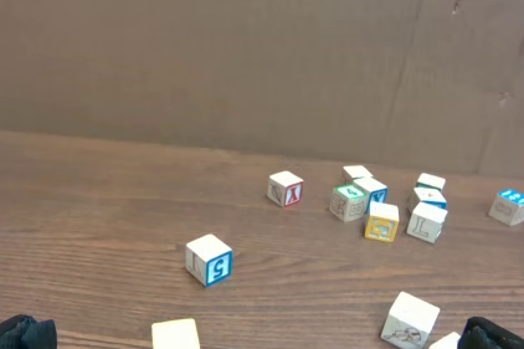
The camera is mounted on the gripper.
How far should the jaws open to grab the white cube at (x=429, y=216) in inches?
roughly 1.3 in
